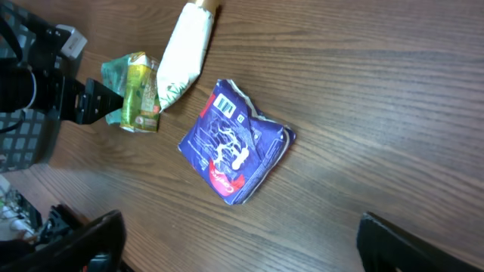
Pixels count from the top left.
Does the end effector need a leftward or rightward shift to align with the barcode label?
left
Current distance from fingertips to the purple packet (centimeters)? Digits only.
22.0
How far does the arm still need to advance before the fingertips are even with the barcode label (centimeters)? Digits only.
24.4
